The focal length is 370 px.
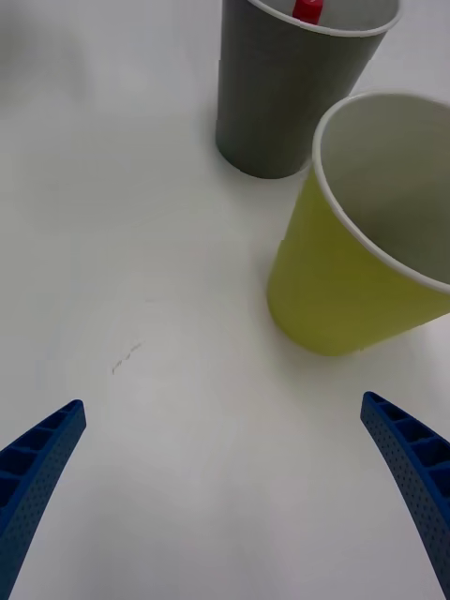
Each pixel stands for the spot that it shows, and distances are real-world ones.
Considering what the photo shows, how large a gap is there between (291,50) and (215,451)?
1.381ft

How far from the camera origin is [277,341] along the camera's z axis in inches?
17.90

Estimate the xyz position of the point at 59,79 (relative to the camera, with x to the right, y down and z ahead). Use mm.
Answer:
(-251, -348, 566)

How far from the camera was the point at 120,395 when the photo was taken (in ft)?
1.27

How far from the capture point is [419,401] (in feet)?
1.47

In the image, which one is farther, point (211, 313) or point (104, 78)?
point (104, 78)

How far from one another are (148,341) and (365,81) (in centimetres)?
67.3

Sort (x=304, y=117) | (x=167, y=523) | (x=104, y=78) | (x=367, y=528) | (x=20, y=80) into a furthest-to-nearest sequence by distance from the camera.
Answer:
(x=104, y=78)
(x=20, y=80)
(x=304, y=117)
(x=367, y=528)
(x=167, y=523)

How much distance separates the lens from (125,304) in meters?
0.43

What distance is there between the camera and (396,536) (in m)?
0.38

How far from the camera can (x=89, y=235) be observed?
460 millimetres

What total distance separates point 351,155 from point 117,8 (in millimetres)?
607

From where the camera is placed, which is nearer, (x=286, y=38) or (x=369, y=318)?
(x=369, y=318)

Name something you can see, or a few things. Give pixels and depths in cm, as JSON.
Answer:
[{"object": "green bin", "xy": [338, 292], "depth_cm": 31.1}, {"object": "gray bin", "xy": [272, 103], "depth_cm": 43.8}]

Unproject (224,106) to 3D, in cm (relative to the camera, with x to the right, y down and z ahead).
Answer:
(0.5, -26.5, 49.4)

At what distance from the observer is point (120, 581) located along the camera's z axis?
0.32 meters

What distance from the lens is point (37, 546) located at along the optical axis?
1.030 feet

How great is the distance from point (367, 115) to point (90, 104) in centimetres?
42.5
